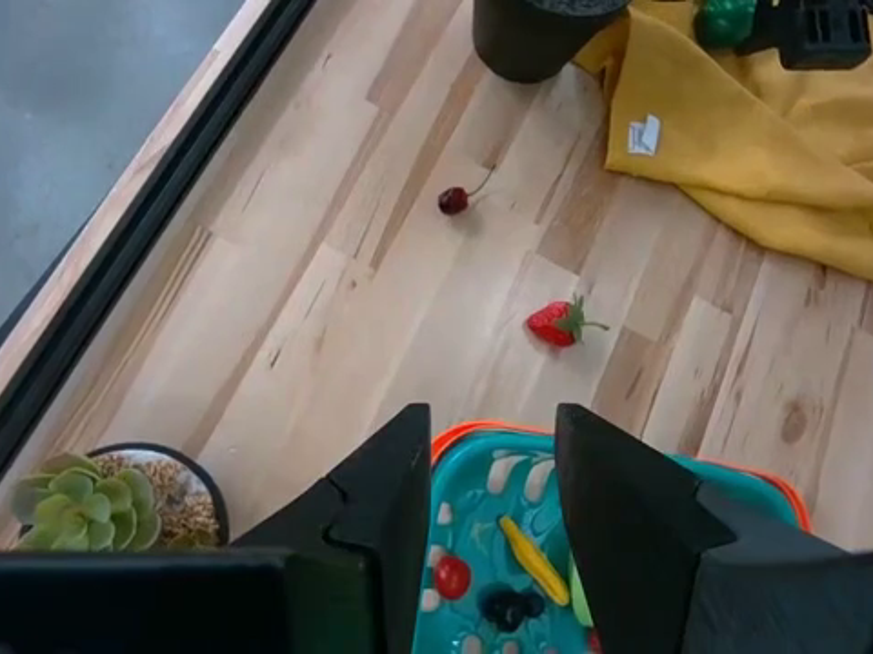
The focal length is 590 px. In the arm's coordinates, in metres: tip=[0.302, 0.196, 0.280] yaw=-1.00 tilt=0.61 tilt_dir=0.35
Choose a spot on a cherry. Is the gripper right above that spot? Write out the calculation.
Cherry: at (453, 200)
Spot straight below the gripper: (401, 469)
Error right in the picture: about 0.033 m
Error up in the picture: about 0.187 m
Picture right, in the arm's axes = (cos(yaw), sin(yaw)) = (cos(-1.00), sin(-1.00)) = (0.540, -0.841)
Picture up, in the arm's axes = (-sin(yaw), cos(yaw)) = (0.841, 0.540)
Move = error right * picture right + error up * picture up = 0.033 * (0.540, -0.841) + 0.187 * (0.841, 0.540) = (0.175, 0.073) m
New position = tip + move = (0.302, 0.196) + (0.175, 0.073) = (0.477, 0.269) m
Length of the move = sqrt(0.175^2 + 0.073^2) = 0.190 m
Lined up (within 0.02 m)? 0.190 >= 0.02, so no
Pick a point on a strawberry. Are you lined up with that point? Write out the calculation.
Strawberry: at (555, 326)
Spot straight below the gripper: (401, 469)
Error right in the picture: about 0.102 m
Error up in the picture: about 0.095 m
Picture right, in the arm's axes = (cos(yaw), sin(yaw)) = (cos(-1.00), sin(-1.00)) = (0.540, -0.841)
Picture up, in the arm's axes = (-sin(yaw), cos(yaw)) = (0.841, 0.540)
Move = error right * picture right + error up * picture up = 0.102 * (0.540, -0.841) + 0.095 * (0.841, 0.540) = (0.135, -0.034) m
New position = tip + move = (0.302, 0.196) + (0.135, -0.034) = (0.437, 0.162) m
Length of the move = sqrt(0.135^2 + (-0.034)^2) = 0.139 m
Lined up (within 0.02 m)? 0.139 >= 0.02, so no
